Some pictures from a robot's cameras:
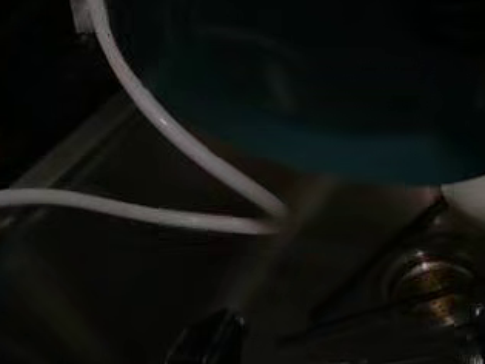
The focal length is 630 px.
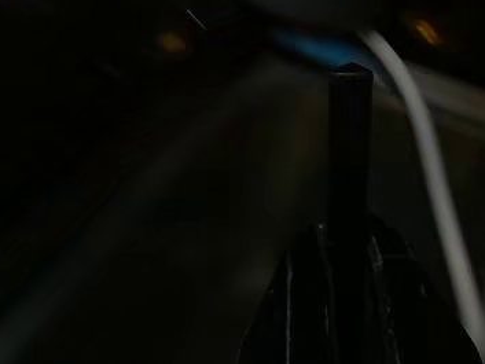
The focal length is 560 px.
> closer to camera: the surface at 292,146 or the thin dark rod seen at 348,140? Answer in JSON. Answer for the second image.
{"estimate": "thin dark rod seen at 348,140"}
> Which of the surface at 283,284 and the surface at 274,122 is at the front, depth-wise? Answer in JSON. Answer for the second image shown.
{"estimate": "surface at 283,284"}
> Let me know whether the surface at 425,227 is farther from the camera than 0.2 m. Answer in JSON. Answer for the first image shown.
{"estimate": true}
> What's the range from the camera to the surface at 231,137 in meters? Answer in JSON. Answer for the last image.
{"estimate_m": 0.304}
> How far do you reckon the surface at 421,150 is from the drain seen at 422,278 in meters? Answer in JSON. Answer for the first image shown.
{"estimate_m": 0.267}
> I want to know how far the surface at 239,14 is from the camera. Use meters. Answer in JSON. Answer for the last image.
{"estimate_m": 0.351}
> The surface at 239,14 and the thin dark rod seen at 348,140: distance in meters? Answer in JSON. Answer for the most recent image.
{"estimate_m": 0.281}
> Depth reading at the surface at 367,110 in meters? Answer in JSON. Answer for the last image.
{"estimate_m": 0.090}
